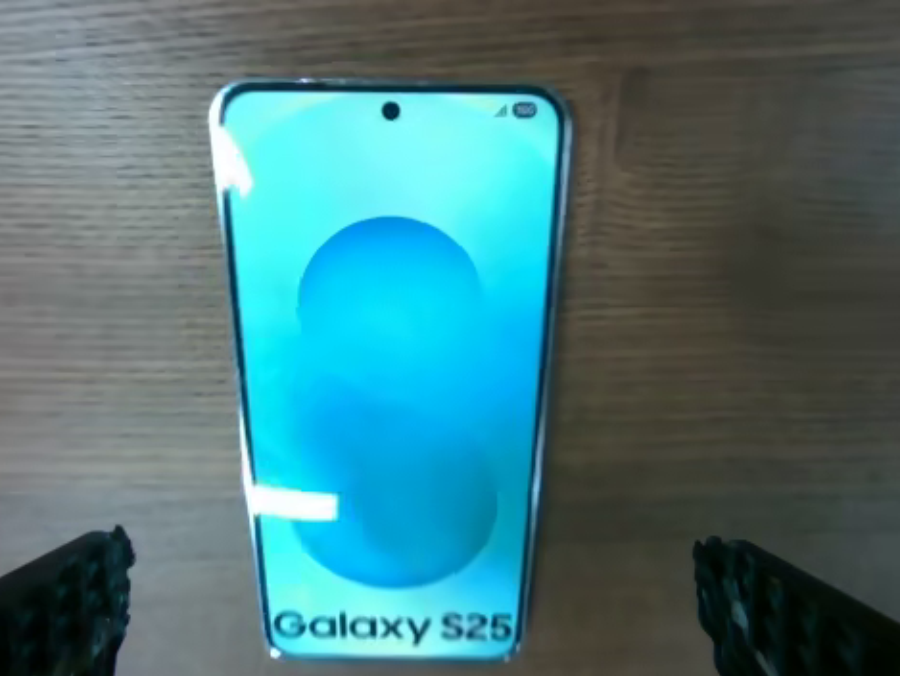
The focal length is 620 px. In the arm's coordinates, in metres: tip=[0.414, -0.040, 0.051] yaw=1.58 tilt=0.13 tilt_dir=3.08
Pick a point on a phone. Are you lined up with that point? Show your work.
Phone: pixel (384, 365)
Where the gripper would land: (419, 424)
Gap right in the picture ≈ -0.008 m
Gap up in the picture ≈ 0.015 m
Picture right, in the arm's axes = (cos(yaw), sin(yaw)) = (cos(1.58), sin(1.58)) = (-0.009, 1.000)
Picture up, in the arm's axes = (-sin(yaw), cos(yaw)) = (-1.000, -0.009)
Move = gap right × picture right + gap up × picture up = -0.008 × (-0.009, 1.000) + 0.015 × (-1.000, -0.009) = (-0.015, -0.008) m
New position = tip + move = (0.414, -0.040) + (-0.015, -0.008) = (0.399, -0.048) m
Distance to move = √((-0.015)² + (-0.008)²) = 0.017 m
Lined up (within 0.02 m)? 0.017 < 0.02, so yes
